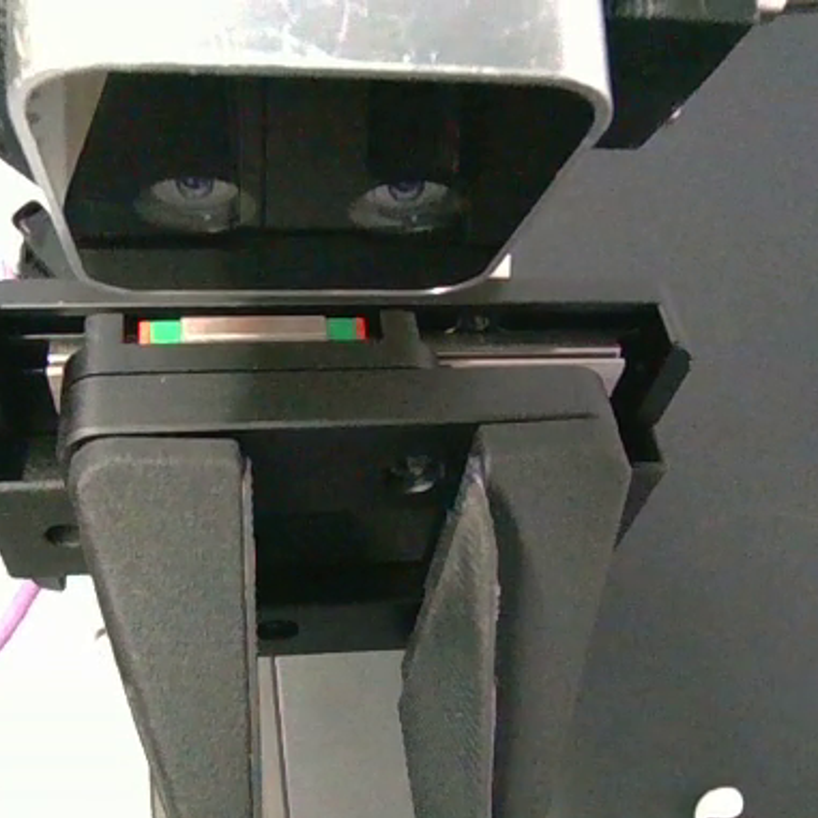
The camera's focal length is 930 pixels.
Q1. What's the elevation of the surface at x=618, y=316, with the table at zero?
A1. 303 mm.

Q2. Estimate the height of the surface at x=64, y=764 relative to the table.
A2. 0 mm.

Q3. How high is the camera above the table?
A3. 424 mm.

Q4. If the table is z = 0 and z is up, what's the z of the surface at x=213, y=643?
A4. 310 mm.

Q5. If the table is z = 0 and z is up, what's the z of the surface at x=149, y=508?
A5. 317 mm.

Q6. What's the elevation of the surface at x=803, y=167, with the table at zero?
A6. 0 mm.

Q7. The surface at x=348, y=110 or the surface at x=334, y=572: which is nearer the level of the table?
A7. The surface at x=334, y=572.

